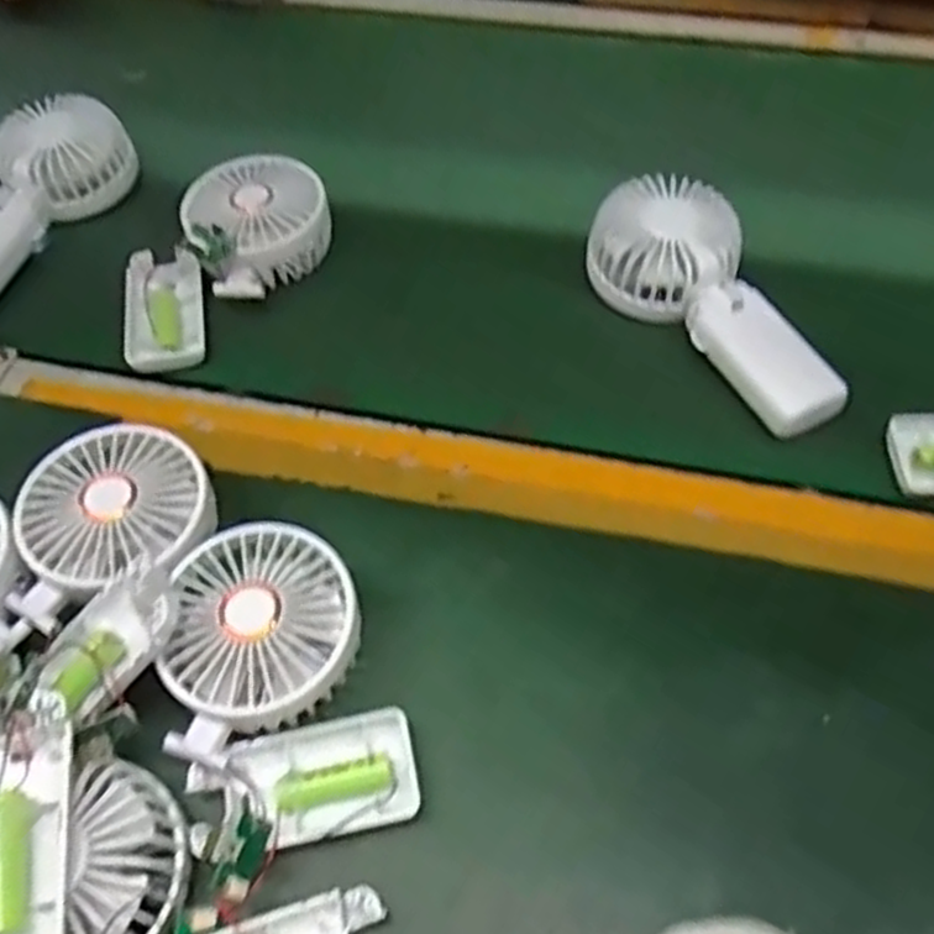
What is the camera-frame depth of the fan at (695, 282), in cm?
51.0
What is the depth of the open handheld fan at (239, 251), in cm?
55.6
